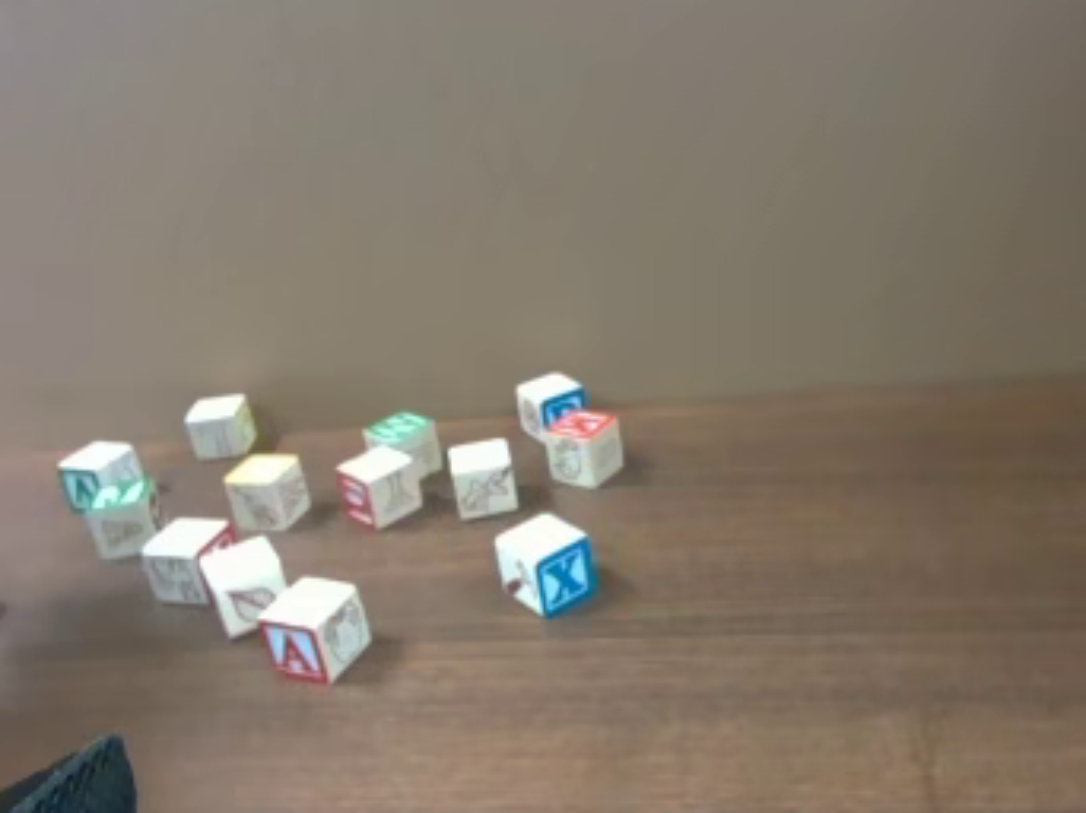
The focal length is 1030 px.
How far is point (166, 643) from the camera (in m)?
0.466
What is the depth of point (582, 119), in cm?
57.5
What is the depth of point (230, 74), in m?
0.577
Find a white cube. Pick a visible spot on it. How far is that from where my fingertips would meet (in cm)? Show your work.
Where the fingertips would meet: at (629, 805), depth ≈ 9.5 cm
White cube: at (547, 550), depth ≈ 44.6 cm
Forward = object depth - fingertip depth = 44.6 - 9.5 = 35.1 cm
Right of the fingertips ≈ -3.6 cm
Down from the fingertips ≈ 1.9 cm
Straight-line distance = √(forward² + right² + down²) = √(35.1² + (-3.6)² + 1.9²) = 35.3 cm
